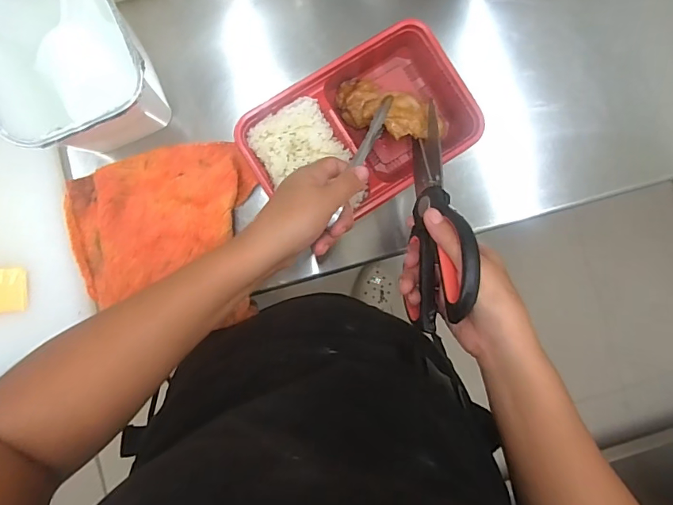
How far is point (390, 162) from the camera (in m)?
0.414
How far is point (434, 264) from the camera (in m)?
0.359
